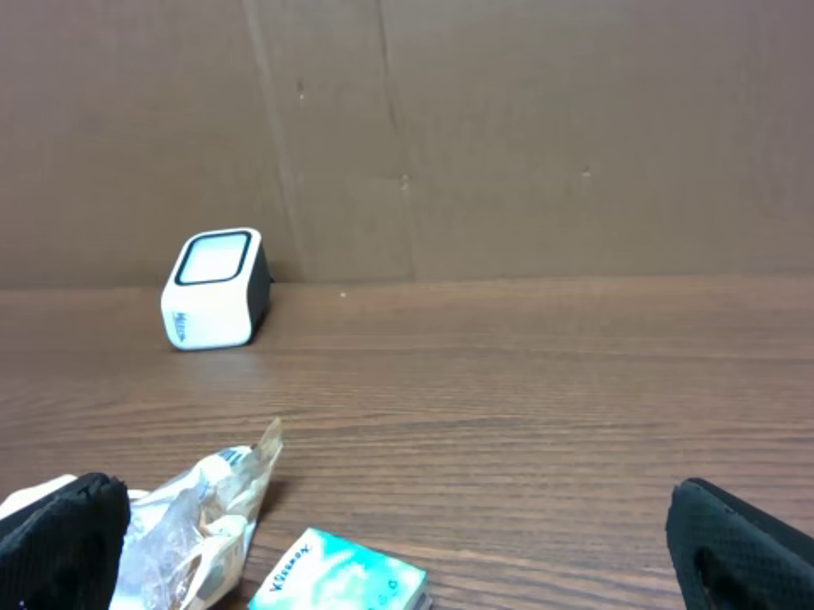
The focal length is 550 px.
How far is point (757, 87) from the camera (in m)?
0.488
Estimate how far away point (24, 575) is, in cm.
7.0
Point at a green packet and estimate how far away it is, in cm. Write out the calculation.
Position in the image: (331, 575)
Opposite edges: (273, 569), (421, 569)
Apparent size = 421 - 273 = 148 px
True size ≈ 7.5 cm
Distance = focal length × true size / apparent size = 550 × 7.5 / 148 = 27.9 cm
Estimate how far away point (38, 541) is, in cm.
7.3
